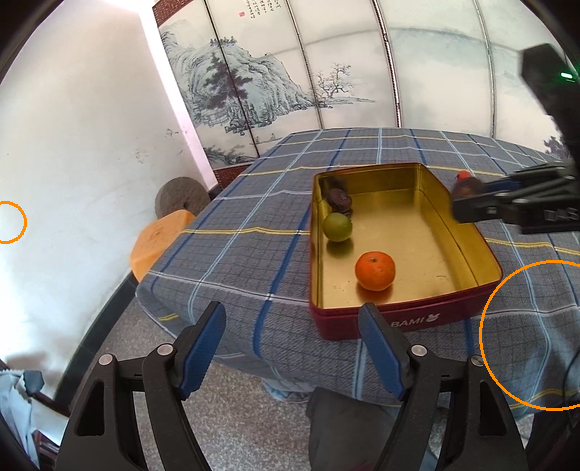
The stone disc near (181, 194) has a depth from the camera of 149 cm.
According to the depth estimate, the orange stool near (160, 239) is 76 cm from the camera.
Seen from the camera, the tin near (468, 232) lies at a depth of 19 cm.
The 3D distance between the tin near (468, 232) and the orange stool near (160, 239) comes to 90 cm.
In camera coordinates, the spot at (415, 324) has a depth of 16 cm.
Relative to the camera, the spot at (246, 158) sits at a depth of 153 cm.
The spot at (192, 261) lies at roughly 33 cm from the camera.
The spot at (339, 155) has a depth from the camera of 50 cm.
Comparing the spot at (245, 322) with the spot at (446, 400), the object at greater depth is the spot at (245, 322).
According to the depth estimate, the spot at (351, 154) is 48 cm from the camera.
